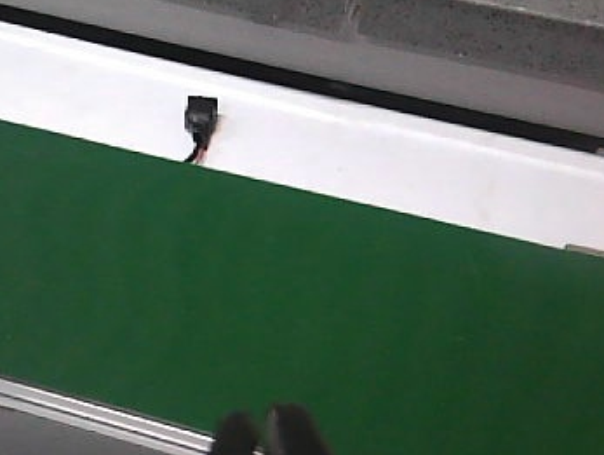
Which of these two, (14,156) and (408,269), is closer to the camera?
(408,269)

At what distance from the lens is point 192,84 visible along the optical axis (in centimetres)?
60.0

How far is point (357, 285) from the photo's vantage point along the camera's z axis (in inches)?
15.35

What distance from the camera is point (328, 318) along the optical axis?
37.6 centimetres

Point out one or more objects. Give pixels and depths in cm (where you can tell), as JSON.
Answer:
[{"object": "belt", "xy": [232, 298], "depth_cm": 37.9}, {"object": "black cable plug", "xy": [199, 119]}]

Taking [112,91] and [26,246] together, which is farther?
[112,91]

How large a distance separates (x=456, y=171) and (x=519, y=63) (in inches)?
2.96

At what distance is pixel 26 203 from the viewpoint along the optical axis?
412 millimetres

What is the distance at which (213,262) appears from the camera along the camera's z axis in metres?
0.394

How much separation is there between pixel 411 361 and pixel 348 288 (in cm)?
4.6

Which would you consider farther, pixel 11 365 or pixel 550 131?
pixel 550 131

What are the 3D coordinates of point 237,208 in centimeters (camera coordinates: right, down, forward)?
(-3.2, -0.9, 41.9)

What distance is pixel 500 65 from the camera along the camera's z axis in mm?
544

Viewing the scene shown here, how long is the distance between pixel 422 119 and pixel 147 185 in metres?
0.235

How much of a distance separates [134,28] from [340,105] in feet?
0.523

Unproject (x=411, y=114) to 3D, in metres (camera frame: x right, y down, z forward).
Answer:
(0.077, -0.079, 0.607)

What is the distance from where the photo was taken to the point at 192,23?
1.957 ft

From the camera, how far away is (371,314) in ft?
1.244
